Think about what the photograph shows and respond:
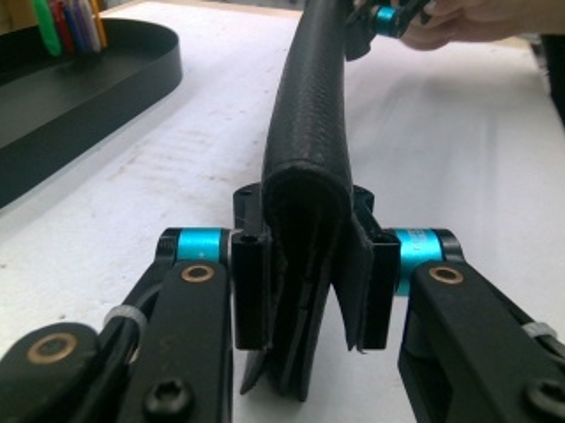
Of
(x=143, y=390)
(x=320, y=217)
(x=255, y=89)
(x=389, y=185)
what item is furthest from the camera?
(x=255, y=89)

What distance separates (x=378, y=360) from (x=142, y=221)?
129 mm

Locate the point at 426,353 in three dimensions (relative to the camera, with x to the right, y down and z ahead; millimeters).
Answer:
(28, 28, 75)

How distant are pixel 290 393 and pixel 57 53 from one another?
1.119 feet

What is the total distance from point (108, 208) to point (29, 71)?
21.8 cm

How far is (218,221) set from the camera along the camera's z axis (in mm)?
195

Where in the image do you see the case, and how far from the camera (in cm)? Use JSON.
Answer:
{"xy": [308, 113], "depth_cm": 9.7}

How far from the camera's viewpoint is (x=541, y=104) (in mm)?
317

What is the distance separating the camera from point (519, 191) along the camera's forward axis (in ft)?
0.743

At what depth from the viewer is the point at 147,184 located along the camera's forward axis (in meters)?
0.217

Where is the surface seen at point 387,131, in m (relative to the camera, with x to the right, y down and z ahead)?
(0.074, -0.057, 0.275)

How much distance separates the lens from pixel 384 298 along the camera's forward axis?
0.266 feet

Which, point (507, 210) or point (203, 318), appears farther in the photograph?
point (507, 210)

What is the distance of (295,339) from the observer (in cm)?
9.7

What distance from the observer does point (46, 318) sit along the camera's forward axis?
149mm

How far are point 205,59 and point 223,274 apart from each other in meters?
0.344

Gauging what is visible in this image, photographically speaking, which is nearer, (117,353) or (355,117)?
(117,353)

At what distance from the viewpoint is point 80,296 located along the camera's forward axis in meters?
0.157
